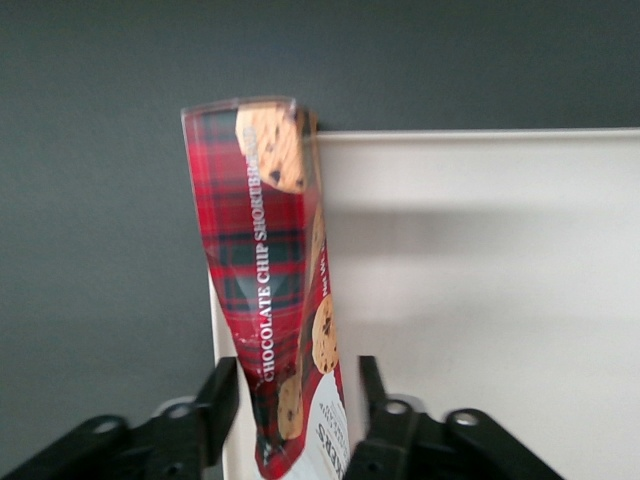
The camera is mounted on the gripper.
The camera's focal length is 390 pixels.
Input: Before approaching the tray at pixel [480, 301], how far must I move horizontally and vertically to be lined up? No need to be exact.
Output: Right: 4 inches, up: 0 inches.
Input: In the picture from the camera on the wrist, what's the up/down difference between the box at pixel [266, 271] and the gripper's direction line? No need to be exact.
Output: Up: 2 inches.
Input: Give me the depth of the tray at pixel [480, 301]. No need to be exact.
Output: ~9 inches.
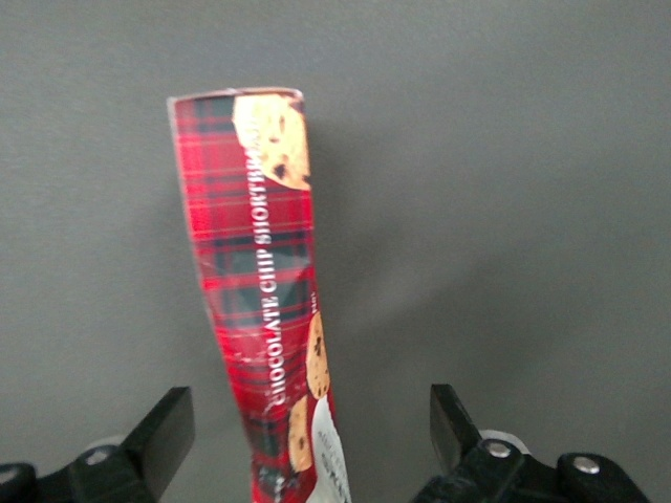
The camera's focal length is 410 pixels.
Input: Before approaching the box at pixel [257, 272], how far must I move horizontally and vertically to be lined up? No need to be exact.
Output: Left: 1 inch, up: 2 inches.
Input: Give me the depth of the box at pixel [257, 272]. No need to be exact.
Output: ~5 inches.
